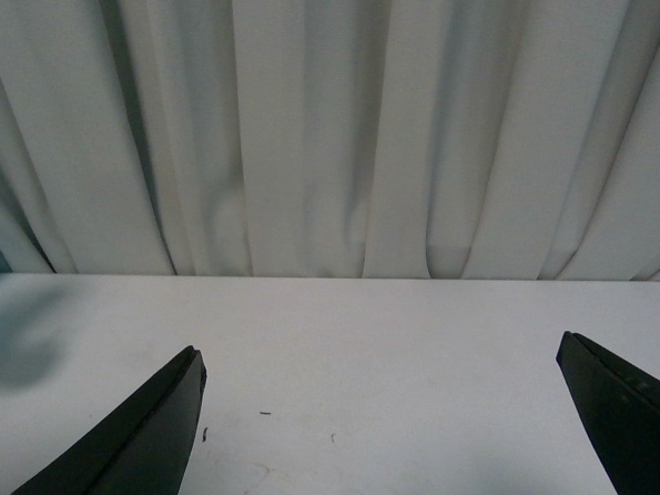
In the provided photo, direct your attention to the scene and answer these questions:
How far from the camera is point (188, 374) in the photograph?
93 mm

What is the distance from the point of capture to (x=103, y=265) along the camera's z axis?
1.906 feet

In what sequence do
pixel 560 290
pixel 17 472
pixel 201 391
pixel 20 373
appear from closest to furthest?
pixel 201 391 < pixel 17 472 < pixel 20 373 < pixel 560 290

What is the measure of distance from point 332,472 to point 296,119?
1.057 feet

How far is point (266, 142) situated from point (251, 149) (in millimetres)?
19

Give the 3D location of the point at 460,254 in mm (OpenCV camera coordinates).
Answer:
(165, 9, 559)

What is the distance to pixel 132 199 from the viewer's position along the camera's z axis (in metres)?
0.512

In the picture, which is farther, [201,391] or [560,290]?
[560,290]

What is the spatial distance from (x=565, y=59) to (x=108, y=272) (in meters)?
0.583

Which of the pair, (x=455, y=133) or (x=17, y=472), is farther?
(x=455, y=133)

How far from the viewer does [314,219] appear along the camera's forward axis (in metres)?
0.525

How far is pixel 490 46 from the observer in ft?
1.374

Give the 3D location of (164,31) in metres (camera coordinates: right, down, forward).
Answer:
(-0.150, -0.196, 0.398)

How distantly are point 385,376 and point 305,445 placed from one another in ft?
0.356

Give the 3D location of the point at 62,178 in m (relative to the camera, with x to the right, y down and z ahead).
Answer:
(-0.304, -0.079, 0.496)

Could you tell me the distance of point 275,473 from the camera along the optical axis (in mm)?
351

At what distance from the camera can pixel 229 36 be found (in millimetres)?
418

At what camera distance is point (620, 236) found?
523 mm

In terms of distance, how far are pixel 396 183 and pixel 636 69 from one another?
0.250 meters

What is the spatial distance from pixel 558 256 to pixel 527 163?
6.36 inches

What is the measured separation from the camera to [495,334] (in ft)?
1.618

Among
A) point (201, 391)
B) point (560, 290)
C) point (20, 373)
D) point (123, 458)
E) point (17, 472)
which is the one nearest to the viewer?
point (123, 458)

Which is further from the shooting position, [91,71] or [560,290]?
[560,290]
